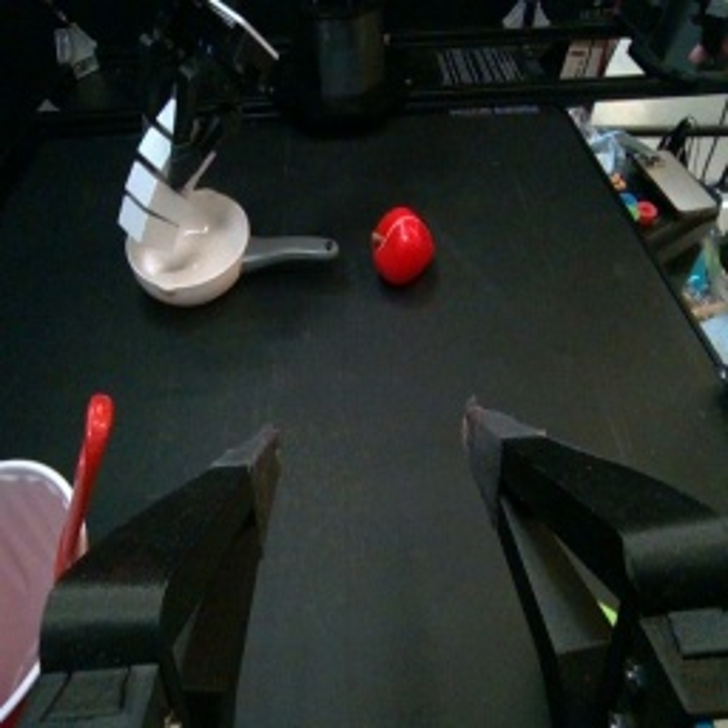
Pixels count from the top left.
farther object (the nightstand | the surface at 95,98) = no nightstand in this image
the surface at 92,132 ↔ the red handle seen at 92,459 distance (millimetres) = 609
